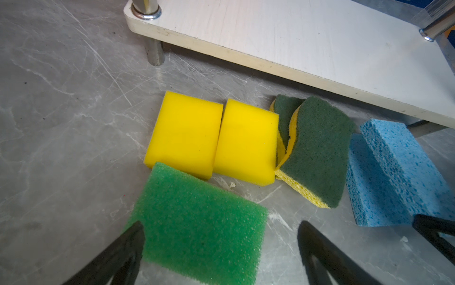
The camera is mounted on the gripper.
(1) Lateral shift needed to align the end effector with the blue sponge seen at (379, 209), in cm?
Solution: 21.0 cm to the right, approximately.
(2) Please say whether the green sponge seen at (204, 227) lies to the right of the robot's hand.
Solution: No
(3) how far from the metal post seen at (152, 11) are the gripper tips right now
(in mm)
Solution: Around 208 mm to the metal post seen at (152, 11).
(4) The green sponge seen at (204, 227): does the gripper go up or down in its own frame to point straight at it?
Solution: In gripper coordinates, pointing straight at the green sponge seen at (204, 227) requires the gripper to move down.
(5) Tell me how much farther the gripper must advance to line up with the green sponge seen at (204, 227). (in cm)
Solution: It's 2.9 cm.
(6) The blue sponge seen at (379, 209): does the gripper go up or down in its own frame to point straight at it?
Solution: In the gripper frame, the vertical direction toward the blue sponge seen at (379, 209) is down.
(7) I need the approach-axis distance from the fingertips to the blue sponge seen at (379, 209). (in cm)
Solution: About 8.5 cm along the axis.
